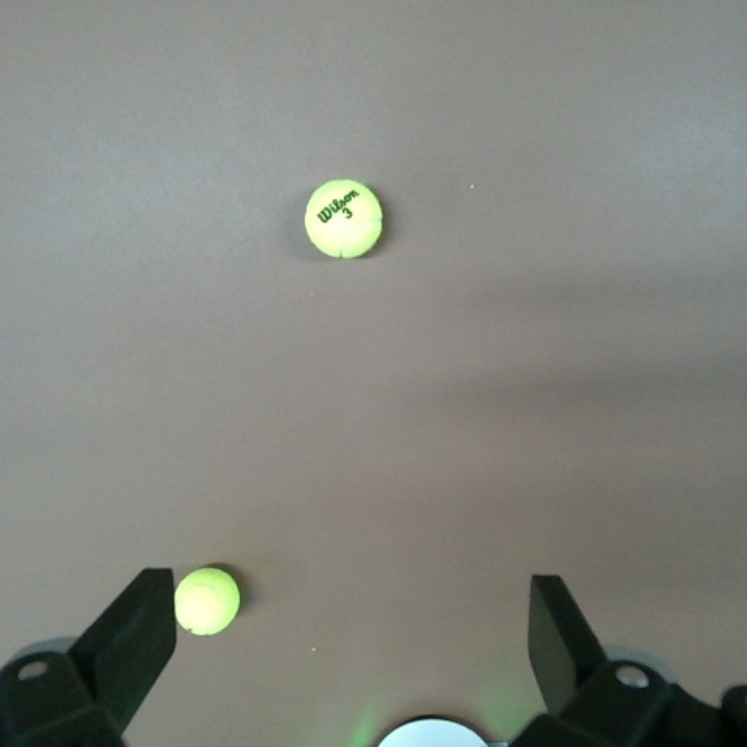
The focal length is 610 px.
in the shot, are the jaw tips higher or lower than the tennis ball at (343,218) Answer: In the shot, the jaw tips appear lower than the tennis ball at (343,218).
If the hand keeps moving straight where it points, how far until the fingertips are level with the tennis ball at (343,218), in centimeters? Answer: 36.7 centimeters ahead.
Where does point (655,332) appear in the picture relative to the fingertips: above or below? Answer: In the picture, point (655,332) is above the fingertips.
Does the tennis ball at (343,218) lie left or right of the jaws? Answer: It's left for the tennis ball at (343,218).
